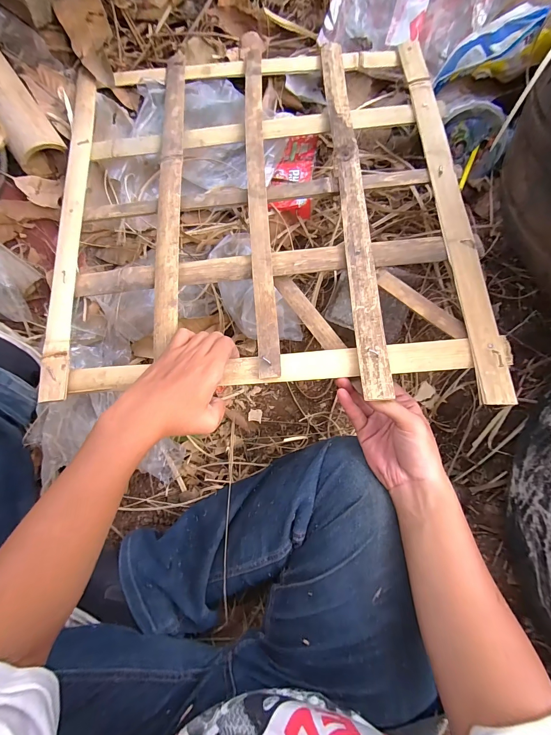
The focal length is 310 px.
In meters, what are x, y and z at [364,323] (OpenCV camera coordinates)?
(0.096, -0.047, 0.332)

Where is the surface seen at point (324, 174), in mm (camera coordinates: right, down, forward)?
(72, -286, 458)

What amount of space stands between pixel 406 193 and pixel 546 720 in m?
0.571

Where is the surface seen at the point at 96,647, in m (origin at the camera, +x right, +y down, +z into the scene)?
(-0.221, 0.347, 0.383)

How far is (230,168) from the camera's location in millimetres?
447

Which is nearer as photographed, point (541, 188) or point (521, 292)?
point (541, 188)

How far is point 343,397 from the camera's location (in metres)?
0.335

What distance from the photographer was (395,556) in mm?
334

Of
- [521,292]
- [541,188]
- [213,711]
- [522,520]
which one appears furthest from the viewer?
[521,292]

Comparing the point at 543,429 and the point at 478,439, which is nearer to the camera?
the point at 543,429

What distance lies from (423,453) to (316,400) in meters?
0.189

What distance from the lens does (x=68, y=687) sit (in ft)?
1.092

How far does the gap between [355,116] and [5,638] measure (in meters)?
0.668

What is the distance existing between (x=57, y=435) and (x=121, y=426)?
0.250 m

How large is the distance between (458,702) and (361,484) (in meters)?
0.194

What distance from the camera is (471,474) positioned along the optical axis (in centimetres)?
46.9

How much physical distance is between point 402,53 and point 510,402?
0.516 metres

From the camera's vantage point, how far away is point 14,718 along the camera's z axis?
0.654 feet

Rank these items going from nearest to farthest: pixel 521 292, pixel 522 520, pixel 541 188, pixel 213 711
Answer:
pixel 541 188 < pixel 213 711 < pixel 522 520 < pixel 521 292

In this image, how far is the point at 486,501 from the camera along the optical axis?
46.9cm

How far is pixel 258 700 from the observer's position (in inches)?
12.03

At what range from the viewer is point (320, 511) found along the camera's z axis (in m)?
0.352

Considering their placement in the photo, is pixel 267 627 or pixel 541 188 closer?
pixel 541 188
